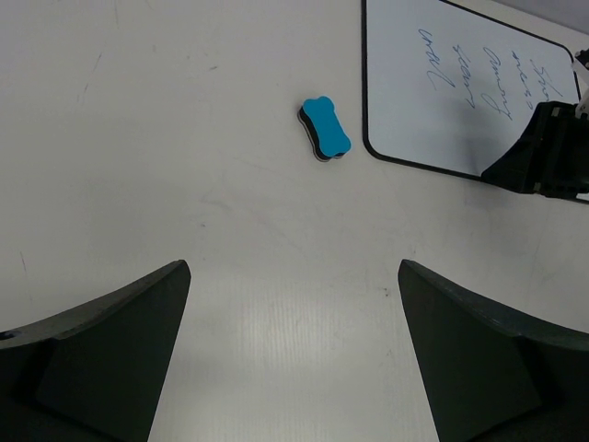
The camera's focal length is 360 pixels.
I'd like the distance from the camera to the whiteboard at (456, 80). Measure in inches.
20.6
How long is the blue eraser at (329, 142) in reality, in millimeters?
76
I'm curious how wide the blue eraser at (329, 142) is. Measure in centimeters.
3.9
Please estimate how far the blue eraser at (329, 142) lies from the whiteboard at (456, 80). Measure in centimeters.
25.7
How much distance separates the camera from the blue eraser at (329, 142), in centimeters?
40.8
